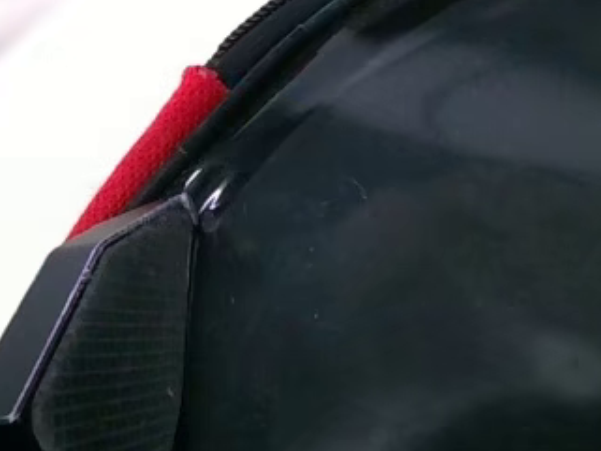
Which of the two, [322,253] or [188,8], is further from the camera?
[188,8]

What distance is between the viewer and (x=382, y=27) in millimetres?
101

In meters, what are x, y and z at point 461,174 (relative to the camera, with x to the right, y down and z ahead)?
(0.021, -0.007, 0.096)

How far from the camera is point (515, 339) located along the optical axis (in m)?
0.088

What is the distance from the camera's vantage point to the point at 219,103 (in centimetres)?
9.7

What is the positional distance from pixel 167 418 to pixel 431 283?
1.37 inches

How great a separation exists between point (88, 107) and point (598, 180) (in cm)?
8.1

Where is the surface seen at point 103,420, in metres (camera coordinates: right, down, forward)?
(-0.018, 0.018, 0.070)

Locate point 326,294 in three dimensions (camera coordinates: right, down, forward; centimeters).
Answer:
(0.3, 0.9, 9.4)

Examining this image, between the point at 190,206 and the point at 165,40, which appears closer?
the point at 190,206

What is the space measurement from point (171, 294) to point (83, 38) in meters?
0.064

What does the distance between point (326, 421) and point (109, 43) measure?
7.7 centimetres

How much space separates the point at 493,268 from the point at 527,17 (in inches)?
1.42

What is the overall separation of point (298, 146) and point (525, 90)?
0.032 metres

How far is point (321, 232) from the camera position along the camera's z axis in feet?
0.316

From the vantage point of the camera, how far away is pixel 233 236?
0.098 meters

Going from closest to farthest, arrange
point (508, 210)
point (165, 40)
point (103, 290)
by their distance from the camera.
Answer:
point (103, 290) → point (508, 210) → point (165, 40)

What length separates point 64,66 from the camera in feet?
0.420

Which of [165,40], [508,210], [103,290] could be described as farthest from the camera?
[165,40]

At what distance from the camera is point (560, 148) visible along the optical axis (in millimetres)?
96

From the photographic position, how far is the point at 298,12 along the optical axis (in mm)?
99

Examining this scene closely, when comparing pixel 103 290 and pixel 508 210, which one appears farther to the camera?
pixel 508 210

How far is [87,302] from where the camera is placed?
0.069m
